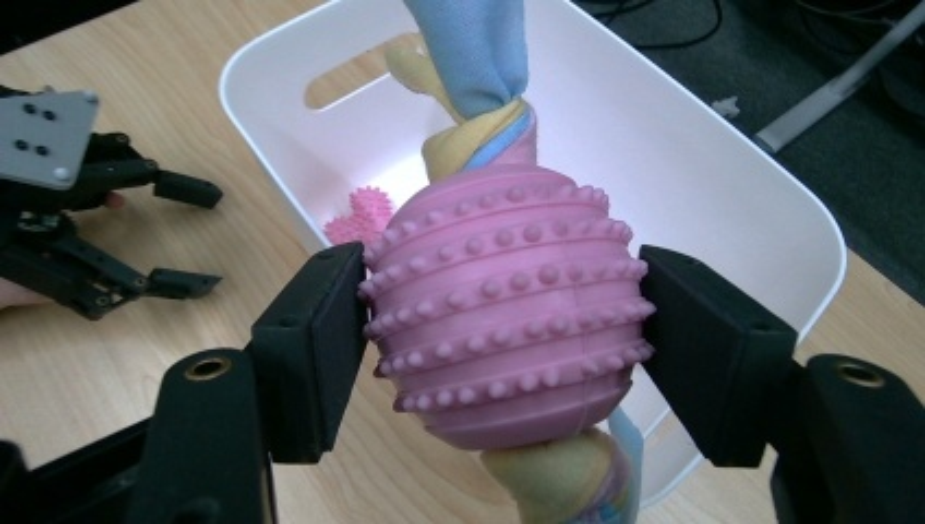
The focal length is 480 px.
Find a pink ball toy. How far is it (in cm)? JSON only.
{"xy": [511, 311], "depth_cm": 7.6}
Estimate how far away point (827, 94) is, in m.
1.354
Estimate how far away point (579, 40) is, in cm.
25.9
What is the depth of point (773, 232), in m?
0.234
